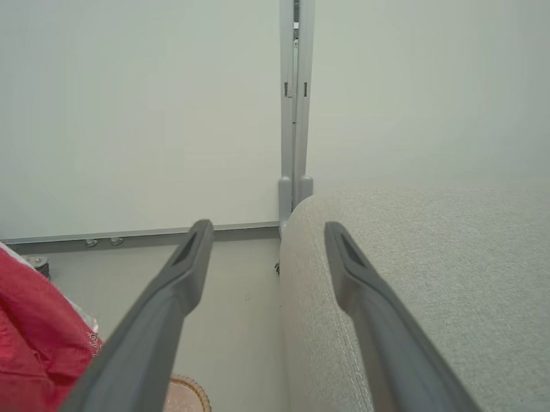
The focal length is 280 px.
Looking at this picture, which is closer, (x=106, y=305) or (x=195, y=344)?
(x=195, y=344)

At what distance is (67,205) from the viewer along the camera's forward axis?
821mm

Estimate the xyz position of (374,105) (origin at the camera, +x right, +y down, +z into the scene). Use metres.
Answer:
(0.269, -0.273, 0.780)

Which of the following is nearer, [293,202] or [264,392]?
[264,392]

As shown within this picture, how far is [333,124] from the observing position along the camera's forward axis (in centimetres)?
79.4

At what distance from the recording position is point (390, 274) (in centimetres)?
31.8

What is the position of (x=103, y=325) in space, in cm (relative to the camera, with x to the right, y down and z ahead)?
(-42.4, 29.7, 66.3)

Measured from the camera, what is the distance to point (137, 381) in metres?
0.054

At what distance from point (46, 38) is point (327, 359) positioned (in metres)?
0.879

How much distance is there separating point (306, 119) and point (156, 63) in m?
0.410

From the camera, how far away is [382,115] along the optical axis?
0.794 m

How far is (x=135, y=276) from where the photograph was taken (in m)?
0.813

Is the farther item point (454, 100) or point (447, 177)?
point (447, 177)

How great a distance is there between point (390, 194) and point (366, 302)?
43.0cm

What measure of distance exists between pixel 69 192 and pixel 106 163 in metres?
0.158

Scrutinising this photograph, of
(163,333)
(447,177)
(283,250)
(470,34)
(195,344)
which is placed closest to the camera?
(163,333)

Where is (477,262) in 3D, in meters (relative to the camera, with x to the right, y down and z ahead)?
(0.221, 0.062, 0.317)

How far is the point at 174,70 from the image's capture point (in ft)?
2.259

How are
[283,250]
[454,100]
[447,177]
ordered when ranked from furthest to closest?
[447,177] > [454,100] > [283,250]

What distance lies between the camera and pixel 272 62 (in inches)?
27.87

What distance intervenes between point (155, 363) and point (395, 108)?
0.865 meters

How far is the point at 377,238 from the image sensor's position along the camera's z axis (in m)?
0.374

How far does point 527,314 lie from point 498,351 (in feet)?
0.183
